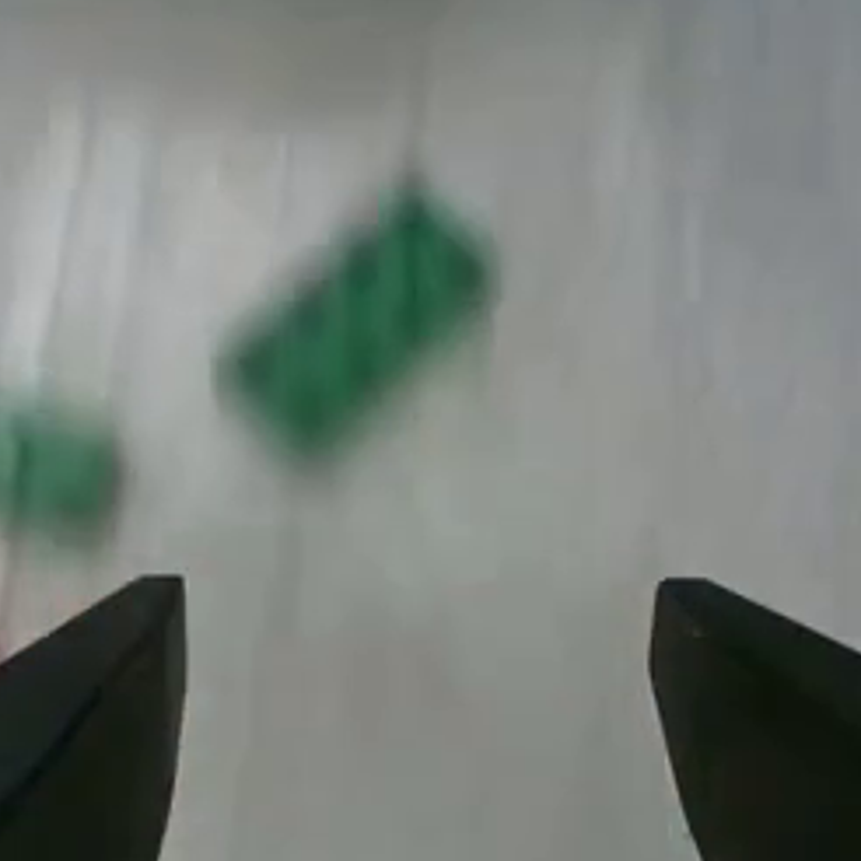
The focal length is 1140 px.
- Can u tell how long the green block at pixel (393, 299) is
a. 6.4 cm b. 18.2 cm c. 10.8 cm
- a
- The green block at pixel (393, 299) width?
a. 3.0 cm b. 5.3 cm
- a
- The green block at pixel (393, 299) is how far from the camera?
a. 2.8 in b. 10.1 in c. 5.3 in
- b
